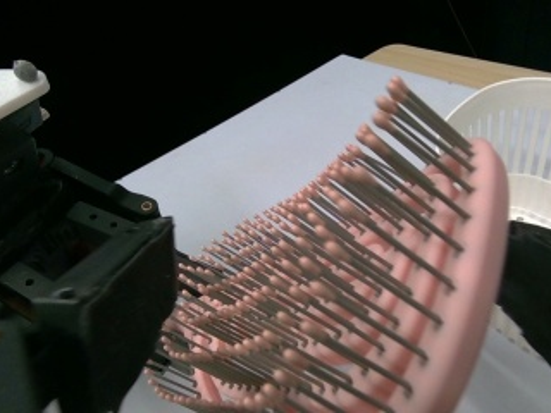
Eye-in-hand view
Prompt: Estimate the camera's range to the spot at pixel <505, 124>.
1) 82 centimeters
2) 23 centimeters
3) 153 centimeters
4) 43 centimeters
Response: 2

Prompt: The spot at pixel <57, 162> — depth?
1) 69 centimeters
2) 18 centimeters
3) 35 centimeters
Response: 2

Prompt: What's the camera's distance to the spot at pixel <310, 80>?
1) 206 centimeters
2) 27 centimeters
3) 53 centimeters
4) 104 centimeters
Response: 3

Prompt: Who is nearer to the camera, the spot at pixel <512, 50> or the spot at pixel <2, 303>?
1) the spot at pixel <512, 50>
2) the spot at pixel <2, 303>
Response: 2

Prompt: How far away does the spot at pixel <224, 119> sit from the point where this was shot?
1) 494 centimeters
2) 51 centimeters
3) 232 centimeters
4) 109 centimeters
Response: 4

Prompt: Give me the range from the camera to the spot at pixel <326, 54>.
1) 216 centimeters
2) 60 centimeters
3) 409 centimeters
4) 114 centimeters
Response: 4

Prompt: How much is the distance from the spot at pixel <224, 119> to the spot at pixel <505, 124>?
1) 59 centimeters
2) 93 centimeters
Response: 2

